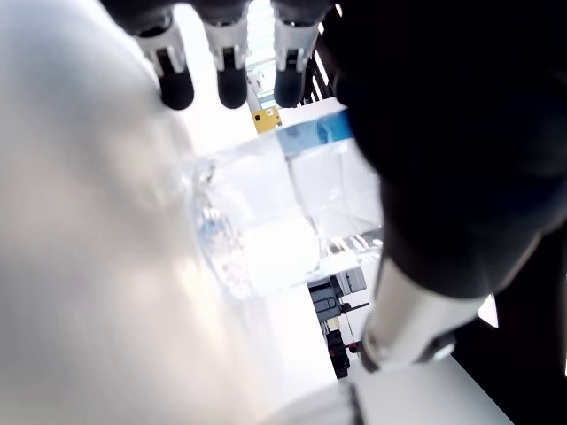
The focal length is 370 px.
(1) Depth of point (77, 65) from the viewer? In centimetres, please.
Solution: 6.9 cm from the camera.
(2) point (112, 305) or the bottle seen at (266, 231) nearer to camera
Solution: Point (112, 305), I think.
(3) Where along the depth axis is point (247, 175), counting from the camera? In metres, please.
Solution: 0.124 m from the camera.
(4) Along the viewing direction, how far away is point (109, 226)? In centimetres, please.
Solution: Looks like 6.8 cm.
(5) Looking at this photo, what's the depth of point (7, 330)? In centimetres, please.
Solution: Depth: 3.2 cm.
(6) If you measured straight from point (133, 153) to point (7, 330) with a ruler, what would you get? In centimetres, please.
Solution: I'd say 6.6 cm.
